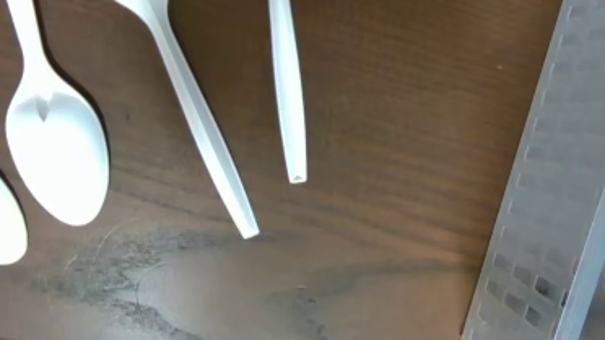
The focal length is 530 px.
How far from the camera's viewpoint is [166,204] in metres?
0.24

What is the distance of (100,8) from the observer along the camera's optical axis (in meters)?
0.23

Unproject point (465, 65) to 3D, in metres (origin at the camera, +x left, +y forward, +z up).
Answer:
(-0.079, 0.253, 0.050)

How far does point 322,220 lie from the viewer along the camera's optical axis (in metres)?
0.25

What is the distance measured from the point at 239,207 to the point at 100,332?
0.09 metres

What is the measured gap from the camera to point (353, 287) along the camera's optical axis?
0.846ft

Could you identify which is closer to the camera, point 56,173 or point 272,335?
point 56,173

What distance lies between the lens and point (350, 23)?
24.3 centimetres

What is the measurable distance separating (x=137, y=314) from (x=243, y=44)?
0.432 feet

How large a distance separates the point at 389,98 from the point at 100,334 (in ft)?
0.57

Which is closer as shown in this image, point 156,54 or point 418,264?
point 156,54

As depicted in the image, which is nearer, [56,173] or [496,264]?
[56,173]

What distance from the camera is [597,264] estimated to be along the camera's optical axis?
17.8 centimetres

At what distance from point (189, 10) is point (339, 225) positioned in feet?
0.38

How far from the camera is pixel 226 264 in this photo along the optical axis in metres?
0.25

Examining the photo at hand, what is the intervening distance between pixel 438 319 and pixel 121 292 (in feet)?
0.51

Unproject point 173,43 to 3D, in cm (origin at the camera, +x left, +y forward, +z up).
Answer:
(5.4, 23.0, 5.3)

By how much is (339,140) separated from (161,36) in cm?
8.9

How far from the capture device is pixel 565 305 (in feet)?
0.59

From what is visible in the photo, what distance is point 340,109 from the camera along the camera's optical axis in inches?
9.70

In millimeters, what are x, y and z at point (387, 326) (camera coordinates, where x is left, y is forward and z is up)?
(-44, 263, -80)
